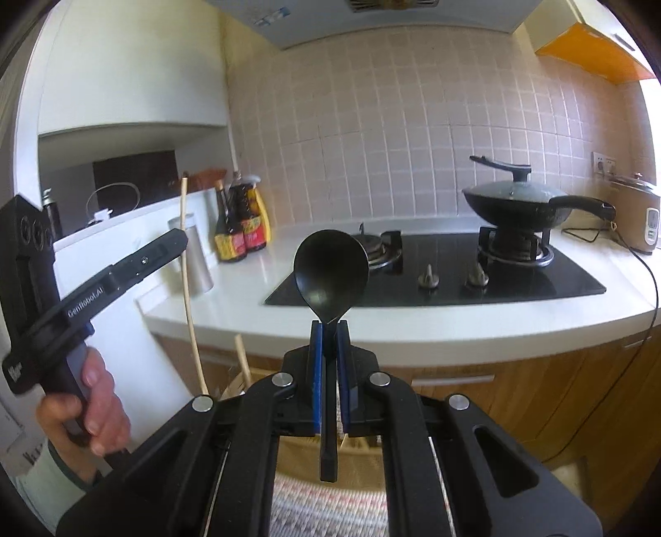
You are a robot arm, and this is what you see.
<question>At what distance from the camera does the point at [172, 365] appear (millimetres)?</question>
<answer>about 597 mm</answer>
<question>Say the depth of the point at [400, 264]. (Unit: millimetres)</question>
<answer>about 571 mm</answer>
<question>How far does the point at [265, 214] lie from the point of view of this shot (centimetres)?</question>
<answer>about 93.6 cm</answer>
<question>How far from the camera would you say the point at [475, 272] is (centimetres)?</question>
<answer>about 42.4 cm</answer>
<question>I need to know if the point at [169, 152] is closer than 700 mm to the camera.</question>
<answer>nope</answer>
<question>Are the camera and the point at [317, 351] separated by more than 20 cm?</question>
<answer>nope</answer>
